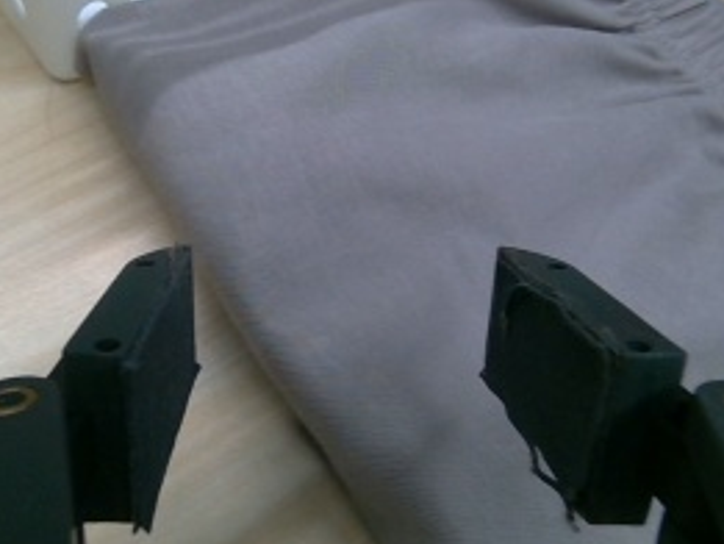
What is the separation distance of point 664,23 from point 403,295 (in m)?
0.148

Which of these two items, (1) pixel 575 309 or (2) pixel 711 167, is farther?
(2) pixel 711 167

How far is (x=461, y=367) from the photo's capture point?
0.124 metres

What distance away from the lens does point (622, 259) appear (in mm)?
169

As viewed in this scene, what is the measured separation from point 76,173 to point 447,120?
102mm

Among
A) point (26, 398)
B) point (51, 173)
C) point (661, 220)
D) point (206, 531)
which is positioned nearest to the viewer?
point (26, 398)

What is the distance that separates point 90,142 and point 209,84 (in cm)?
4.8

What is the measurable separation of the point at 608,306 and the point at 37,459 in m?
0.074

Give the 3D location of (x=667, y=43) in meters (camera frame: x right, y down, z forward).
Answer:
(0.098, -0.074, 0.205)

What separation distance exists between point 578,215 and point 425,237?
5.2cm

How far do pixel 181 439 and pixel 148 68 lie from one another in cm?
8.5

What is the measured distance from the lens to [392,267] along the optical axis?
0.433 ft

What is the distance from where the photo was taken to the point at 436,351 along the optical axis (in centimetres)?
12.3

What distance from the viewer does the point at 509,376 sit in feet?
0.328

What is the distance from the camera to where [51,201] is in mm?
148

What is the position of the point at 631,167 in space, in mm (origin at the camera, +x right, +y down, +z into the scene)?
(77, -30, 183)

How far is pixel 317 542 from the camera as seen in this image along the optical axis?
130mm

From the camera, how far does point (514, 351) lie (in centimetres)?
9.8

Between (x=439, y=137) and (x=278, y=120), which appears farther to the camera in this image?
(x=439, y=137)

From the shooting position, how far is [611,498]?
80mm

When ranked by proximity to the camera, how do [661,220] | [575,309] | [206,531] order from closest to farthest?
[575,309] → [206,531] → [661,220]

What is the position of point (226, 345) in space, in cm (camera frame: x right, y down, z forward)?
(-3.3, 1.8, 14.4)
